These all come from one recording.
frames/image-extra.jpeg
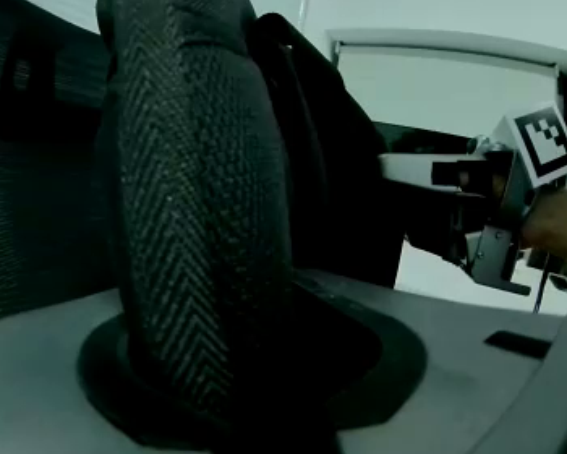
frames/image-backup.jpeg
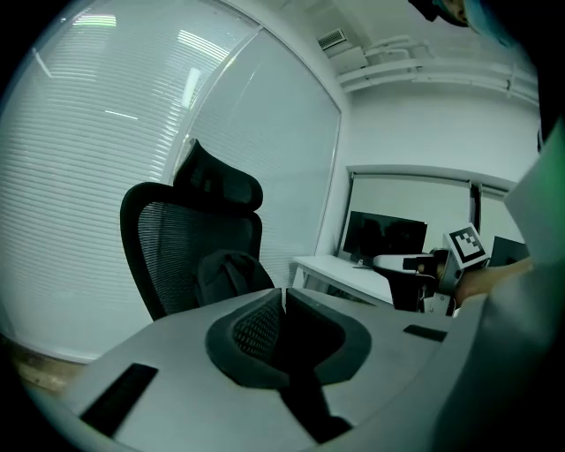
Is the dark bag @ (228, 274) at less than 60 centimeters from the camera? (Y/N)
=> Y
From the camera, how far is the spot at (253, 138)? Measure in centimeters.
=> 66.8 centimeters
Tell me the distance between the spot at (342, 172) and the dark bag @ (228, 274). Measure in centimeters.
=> 161.7 centimeters
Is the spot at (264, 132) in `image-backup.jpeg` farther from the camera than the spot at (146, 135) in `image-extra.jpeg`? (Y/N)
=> Y
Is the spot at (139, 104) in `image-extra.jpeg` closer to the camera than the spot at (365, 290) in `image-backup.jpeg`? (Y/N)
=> Y
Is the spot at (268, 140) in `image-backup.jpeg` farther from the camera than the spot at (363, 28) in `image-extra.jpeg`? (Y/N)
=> N
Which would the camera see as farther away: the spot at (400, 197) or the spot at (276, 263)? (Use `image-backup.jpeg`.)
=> the spot at (400, 197)
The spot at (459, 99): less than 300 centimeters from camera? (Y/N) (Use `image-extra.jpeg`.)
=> Y
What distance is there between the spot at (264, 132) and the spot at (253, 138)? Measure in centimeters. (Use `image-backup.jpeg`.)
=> 9.0 centimeters
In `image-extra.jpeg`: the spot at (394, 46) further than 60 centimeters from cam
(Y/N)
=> Y
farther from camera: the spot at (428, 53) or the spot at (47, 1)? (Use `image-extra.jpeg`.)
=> the spot at (428, 53)
